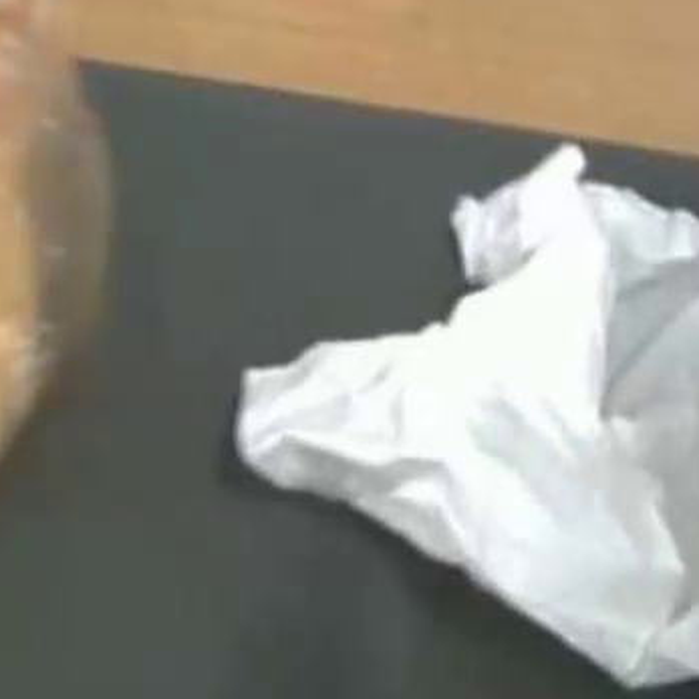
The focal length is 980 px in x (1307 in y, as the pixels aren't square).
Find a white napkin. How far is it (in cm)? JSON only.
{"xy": [577, 440], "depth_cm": 19.2}
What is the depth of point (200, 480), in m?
0.209
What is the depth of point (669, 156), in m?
0.295
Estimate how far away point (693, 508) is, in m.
0.200
